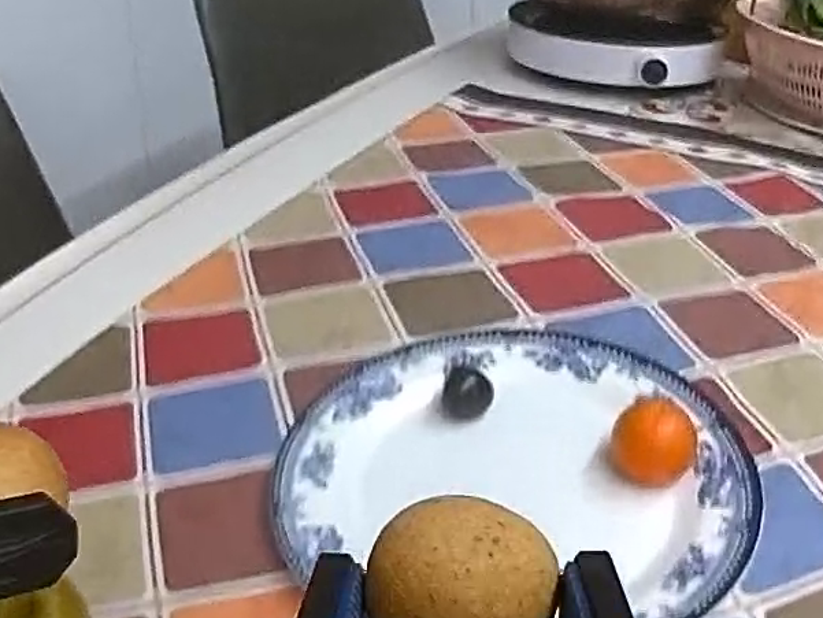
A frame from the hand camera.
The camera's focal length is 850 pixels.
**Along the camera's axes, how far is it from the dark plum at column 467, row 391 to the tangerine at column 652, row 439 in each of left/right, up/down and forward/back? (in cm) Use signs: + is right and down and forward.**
[8.1, 1.9, -4.4]

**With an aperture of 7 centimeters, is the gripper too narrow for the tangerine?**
No

